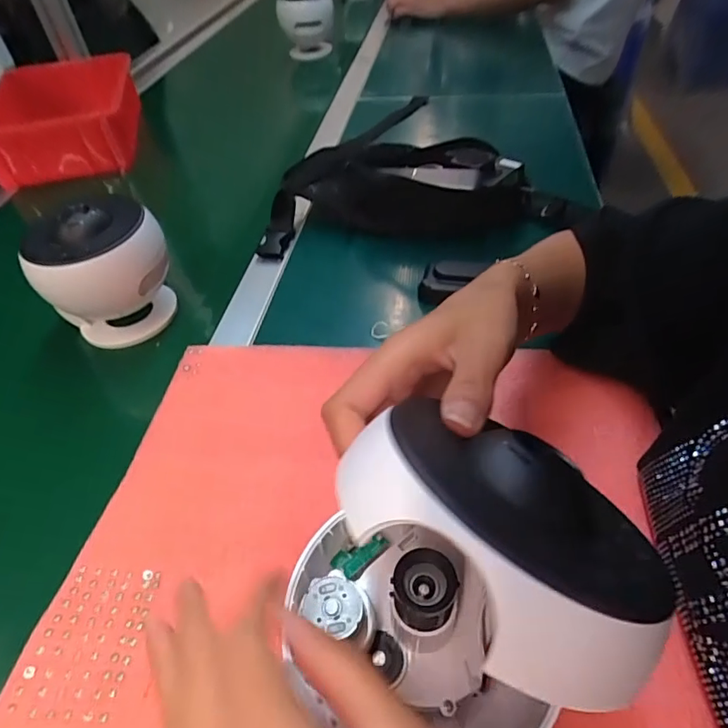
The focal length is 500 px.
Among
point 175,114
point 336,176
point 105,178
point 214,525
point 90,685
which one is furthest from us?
point 175,114

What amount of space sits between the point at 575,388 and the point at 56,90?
94.3 centimetres

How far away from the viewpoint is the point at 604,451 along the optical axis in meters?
0.349

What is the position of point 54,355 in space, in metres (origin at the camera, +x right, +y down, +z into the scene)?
(-0.390, -0.011, 0.630)

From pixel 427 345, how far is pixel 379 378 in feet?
0.088

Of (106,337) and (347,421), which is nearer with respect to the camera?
(347,421)

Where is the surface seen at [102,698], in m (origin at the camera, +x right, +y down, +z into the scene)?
(-0.139, 0.178, 0.266)

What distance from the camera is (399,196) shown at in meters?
0.514

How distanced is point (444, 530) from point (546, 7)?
124.8 cm

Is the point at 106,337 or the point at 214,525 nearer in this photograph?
the point at 214,525

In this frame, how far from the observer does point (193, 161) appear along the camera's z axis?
1323 mm

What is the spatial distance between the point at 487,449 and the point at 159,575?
24.0 cm

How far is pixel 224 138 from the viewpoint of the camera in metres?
1.284

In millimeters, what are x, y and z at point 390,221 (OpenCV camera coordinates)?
(29, -153, 536)

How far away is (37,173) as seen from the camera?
72.9 cm

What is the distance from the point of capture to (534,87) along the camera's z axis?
113.3cm

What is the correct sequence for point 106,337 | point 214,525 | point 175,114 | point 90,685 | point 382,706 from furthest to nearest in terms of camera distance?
point 175,114
point 106,337
point 214,525
point 90,685
point 382,706

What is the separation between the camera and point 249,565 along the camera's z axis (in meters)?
0.311

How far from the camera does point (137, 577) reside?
30.8 cm

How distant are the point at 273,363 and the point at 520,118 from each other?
619 mm

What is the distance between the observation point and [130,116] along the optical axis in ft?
2.920

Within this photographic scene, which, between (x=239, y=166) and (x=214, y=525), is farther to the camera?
(x=239, y=166)

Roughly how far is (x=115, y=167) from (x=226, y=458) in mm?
593
